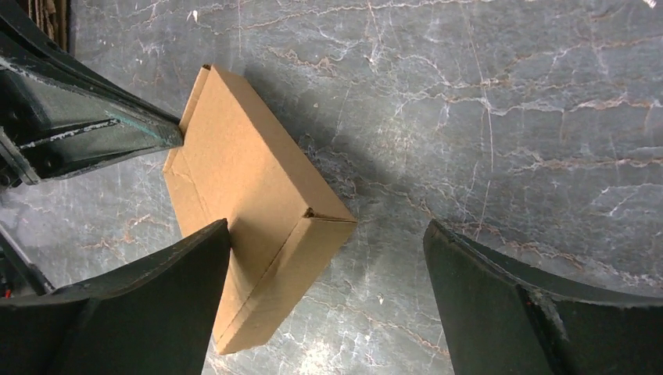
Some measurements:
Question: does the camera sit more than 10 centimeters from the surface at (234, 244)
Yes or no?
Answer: Yes.

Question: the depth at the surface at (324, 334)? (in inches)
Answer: Approximately 7.7 inches.

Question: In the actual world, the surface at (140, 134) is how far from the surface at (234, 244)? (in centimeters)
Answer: Approximately 10.2 centimeters.

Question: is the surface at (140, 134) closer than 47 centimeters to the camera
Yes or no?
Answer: Yes.

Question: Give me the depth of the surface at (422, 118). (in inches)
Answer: Approximately 6.1 inches.

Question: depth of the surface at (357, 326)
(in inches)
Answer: Approximately 7.2 inches.

